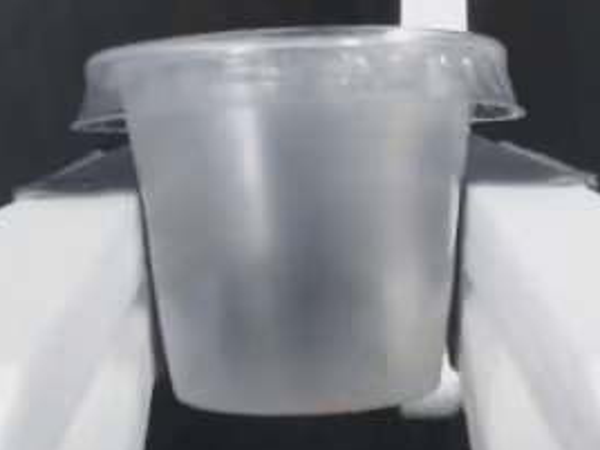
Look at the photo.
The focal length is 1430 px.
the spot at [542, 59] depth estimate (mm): 192
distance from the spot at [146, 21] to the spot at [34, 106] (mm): 19
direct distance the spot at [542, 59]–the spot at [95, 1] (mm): 62
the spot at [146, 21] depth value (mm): 196
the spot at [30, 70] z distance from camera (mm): 194
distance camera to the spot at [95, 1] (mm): 198
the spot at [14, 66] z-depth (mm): 195
